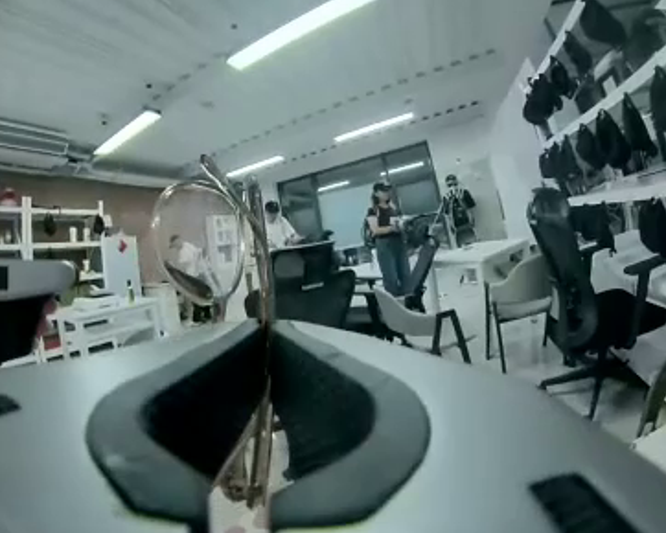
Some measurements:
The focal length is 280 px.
How much distance lies between the surface at (x=310, y=26) and the surface at (x=103, y=267), point to point?
=> 3.64 m
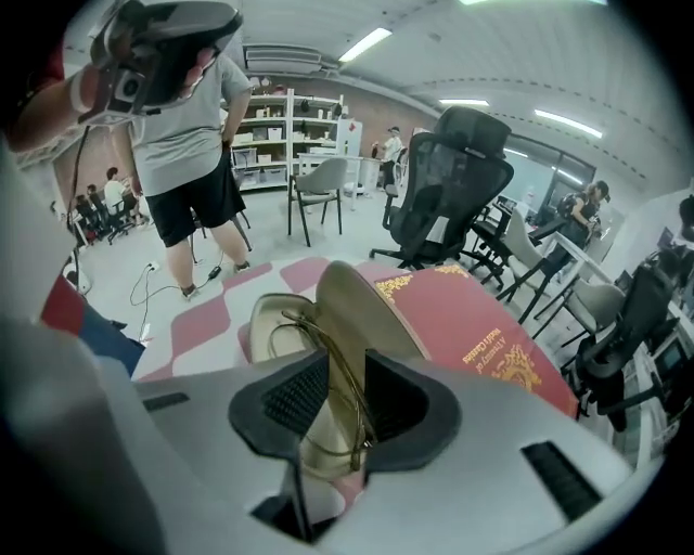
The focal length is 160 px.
How much distance lies between the surface at (x=416, y=137) and the surface at (x=256, y=172), point to point?
=> 3.18 m
